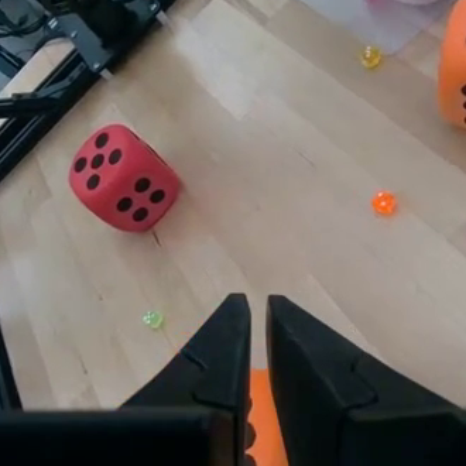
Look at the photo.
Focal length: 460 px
Question: Looking at the die at (x=124, y=182), how wide is it?
Options: 8.6in | 4.2in
Answer: 4.2in

Question: Between the die at (x=124, y=182) and the orange bead at (x=384, y=201), which is at greater depth?
Options: the die | the orange bead
Answer: the die

